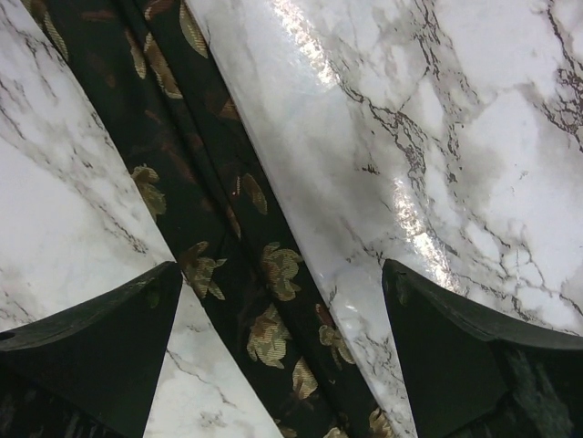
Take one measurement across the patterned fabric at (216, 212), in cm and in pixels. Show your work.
Physical size ~ 5.4 cm
Edge pixels: (167, 242), (267, 183)
Size in the image = sqrt((267 - 167)**2 + (242 - 183)**2) = 116 px
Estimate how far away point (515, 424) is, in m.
0.065
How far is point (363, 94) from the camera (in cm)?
15.0
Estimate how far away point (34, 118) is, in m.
0.162
